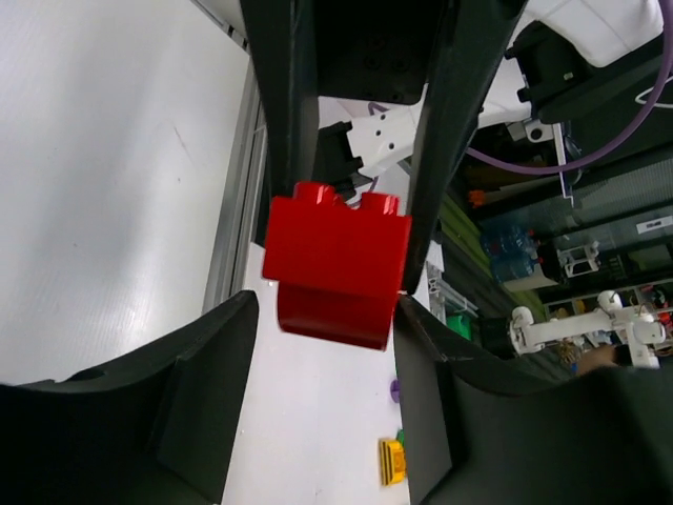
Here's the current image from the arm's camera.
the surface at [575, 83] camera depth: 15.2 in
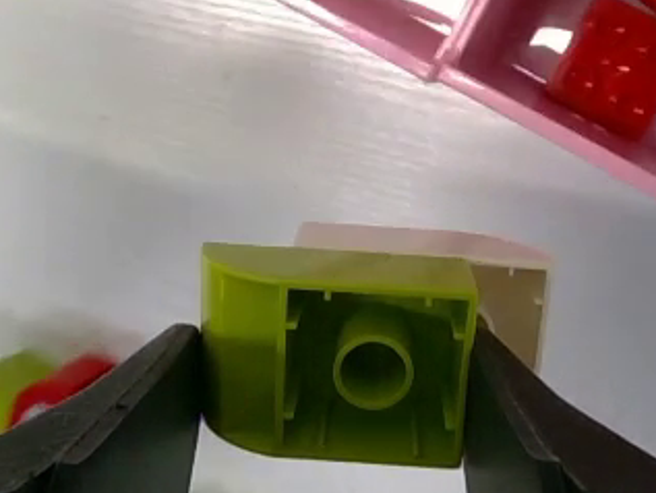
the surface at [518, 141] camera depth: 10.2 in
